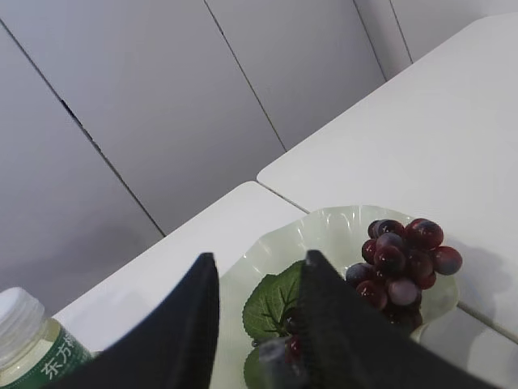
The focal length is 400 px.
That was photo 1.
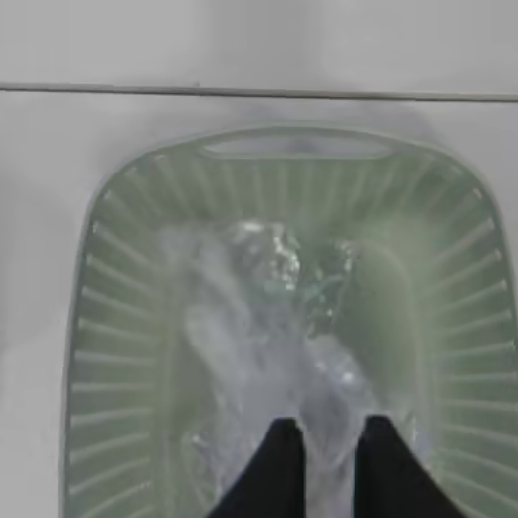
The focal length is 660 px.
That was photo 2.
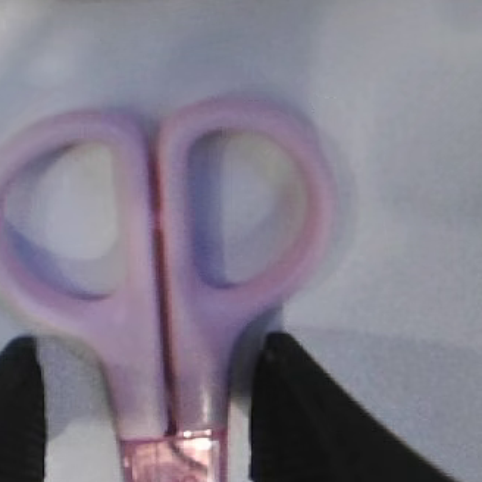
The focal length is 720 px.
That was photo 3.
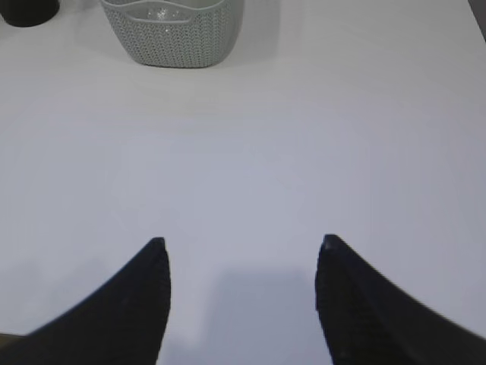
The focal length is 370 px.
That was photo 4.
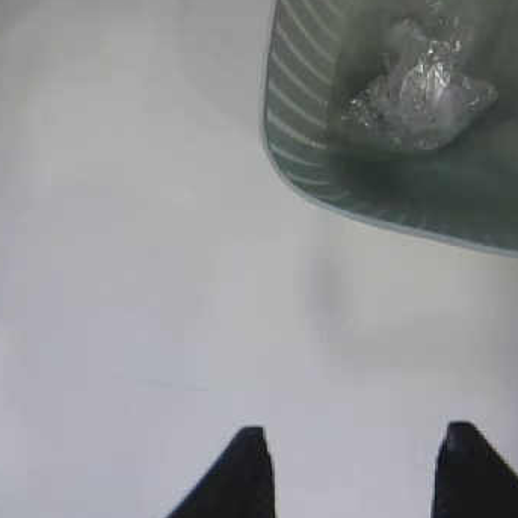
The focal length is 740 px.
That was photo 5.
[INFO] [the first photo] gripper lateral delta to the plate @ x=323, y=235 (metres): right 0.074
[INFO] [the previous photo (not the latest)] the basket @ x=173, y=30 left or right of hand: left
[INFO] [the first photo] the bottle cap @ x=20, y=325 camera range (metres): 0.200
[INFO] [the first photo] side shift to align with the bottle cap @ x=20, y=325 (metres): left 0.117
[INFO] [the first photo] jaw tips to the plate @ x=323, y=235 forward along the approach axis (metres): 0.248
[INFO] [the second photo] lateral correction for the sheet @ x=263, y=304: left
